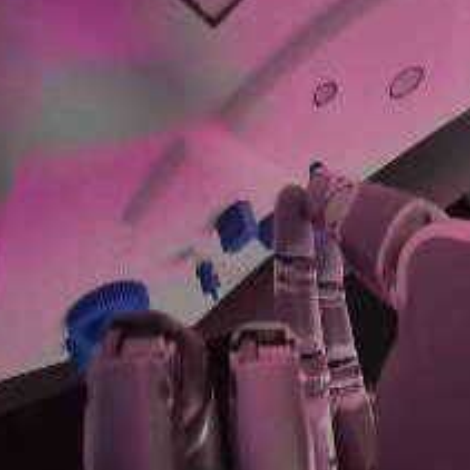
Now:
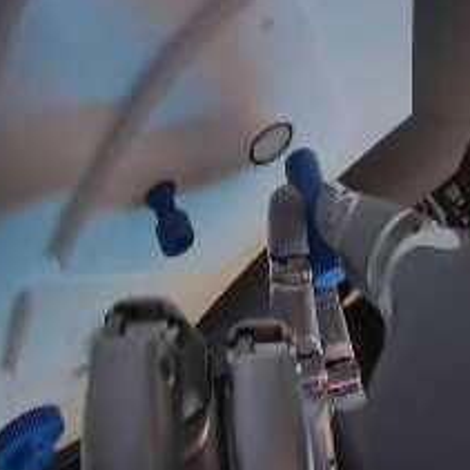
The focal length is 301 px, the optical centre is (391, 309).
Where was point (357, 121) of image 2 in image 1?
[461, 85]
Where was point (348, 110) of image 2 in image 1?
[458, 73]
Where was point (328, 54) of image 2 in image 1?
[461, 23]
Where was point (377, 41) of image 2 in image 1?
out of view
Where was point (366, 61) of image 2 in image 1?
out of view
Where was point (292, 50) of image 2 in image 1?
[443, 12]
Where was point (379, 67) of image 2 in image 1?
out of view
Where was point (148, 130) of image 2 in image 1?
[344, 32]
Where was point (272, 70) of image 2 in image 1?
[428, 22]
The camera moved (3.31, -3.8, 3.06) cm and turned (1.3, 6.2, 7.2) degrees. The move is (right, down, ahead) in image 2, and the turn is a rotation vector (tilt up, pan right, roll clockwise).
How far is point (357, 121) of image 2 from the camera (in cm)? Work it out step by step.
Same point in image 1: (461, 85)
Lens distortion: too large to triangulate
Depth ≈ 16.6 cm
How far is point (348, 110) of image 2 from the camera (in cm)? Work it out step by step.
Same point in image 1: (458, 73)
Lens distortion: too large to triangulate
Depth ≈ 14.9 cm
